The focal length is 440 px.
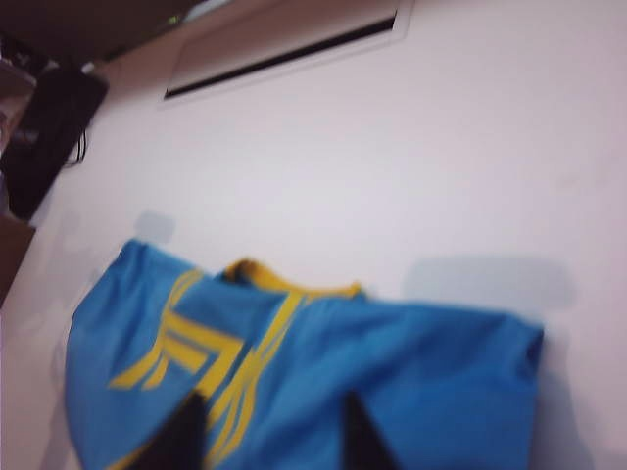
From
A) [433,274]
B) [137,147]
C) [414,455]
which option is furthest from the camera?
[137,147]

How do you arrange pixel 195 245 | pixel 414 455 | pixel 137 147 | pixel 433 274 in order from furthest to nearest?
pixel 137 147 > pixel 195 245 > pixel 433 274 > pixel 414 455

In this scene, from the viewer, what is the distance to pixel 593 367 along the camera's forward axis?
0.696ft

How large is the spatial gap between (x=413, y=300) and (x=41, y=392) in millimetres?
490

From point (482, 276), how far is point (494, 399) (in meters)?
0.074

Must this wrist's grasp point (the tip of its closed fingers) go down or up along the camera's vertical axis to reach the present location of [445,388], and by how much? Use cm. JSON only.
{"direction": "down", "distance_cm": 3.9}

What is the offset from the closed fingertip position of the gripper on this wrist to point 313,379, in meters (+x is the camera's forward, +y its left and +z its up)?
(0.164, -0.005, -0.048)

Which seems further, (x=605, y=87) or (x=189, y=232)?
(x=189, y=232)

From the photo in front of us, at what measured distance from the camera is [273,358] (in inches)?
11.69

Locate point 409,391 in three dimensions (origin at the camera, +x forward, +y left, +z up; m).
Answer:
(0.229, -0.047, -0.081)

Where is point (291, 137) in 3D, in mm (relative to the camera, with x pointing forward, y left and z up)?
(418, 26, 90)

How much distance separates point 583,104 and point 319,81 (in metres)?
0.233

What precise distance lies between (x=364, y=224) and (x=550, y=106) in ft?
0.456

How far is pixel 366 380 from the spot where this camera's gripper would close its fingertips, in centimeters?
15.4

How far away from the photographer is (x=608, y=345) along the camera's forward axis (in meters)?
0.211

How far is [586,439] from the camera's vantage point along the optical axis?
20.4cm

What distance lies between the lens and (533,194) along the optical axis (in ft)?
0.849

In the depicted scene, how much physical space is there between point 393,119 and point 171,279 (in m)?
0.255

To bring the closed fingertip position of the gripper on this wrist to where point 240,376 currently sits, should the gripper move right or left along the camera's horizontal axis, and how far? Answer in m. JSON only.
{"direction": "left", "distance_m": 0.047}

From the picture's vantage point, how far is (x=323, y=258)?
1.111 feet

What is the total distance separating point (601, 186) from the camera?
0.781 feet

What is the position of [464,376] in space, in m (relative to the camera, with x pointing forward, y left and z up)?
(0.221, -0.072, -0.071)

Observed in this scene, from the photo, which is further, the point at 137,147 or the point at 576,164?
the point at 137,147

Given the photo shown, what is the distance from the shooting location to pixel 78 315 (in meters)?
0.466

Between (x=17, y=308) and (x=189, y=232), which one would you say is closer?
(x=189, y=232)

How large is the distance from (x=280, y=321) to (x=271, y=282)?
0.041 metres

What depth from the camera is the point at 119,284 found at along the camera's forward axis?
46.8 cm
